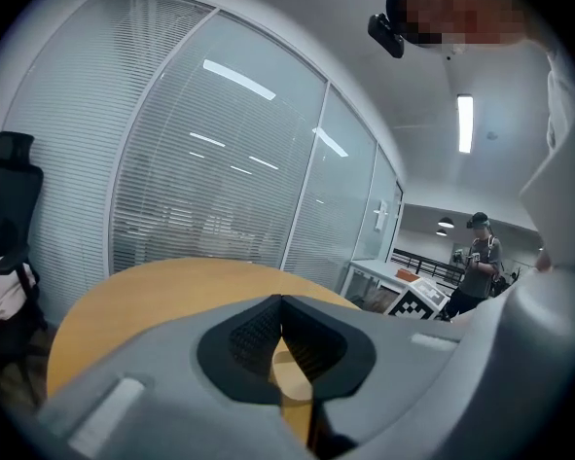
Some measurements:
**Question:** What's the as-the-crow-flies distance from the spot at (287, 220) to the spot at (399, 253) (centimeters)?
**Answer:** Just about 479.9 centimeters.

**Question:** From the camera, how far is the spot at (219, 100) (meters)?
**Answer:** Its depth is about 0.594 meters.

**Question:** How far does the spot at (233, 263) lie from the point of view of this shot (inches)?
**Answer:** Roughly 32.3 inches from the viewpoint.

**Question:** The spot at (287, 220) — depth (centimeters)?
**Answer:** Around 106.7 centimeters.

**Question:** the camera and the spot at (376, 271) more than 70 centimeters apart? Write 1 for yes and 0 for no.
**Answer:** 1

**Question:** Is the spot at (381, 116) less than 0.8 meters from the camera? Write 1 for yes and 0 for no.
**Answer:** 0

